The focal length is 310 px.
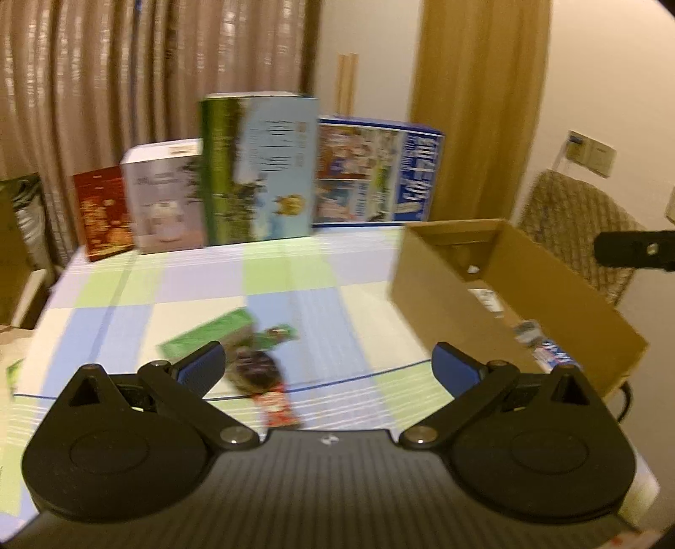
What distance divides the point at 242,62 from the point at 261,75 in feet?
0.386

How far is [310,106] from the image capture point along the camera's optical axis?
18.91 inches

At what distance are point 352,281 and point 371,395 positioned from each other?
0.725ft

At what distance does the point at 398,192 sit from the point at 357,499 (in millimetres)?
670

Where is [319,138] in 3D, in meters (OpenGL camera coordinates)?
(-0.018, 0.243, -0.562)

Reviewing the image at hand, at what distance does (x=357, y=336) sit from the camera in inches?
16.71

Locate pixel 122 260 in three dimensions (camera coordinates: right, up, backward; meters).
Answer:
(-0.387, 0.012, -0.500)

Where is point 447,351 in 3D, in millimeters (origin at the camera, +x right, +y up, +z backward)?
(47, -34, -116)

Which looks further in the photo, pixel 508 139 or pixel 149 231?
pixel 508 139

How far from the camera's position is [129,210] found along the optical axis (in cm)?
47.0

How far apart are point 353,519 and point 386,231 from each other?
673mm

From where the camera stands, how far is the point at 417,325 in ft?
1.378

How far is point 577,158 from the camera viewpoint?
26.86 inches

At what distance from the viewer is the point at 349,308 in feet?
1.537

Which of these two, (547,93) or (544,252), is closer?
(544,252)

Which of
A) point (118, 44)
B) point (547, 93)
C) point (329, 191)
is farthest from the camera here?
point (118, 44)

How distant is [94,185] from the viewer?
16.66 inches

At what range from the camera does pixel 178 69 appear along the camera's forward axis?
104.7 centimetres

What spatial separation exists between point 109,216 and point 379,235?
1.798 feet

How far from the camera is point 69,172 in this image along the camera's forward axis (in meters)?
1.053

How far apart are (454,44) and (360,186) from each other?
0.456 m

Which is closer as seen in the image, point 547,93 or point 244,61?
point 547,93

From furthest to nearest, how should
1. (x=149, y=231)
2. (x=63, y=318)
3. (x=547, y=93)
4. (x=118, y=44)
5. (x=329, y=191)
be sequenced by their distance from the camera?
(x=118, y=44) → (x=547, y=93) → (x=329, y=191) → (x=149, y=231) → (x=63, y=318)
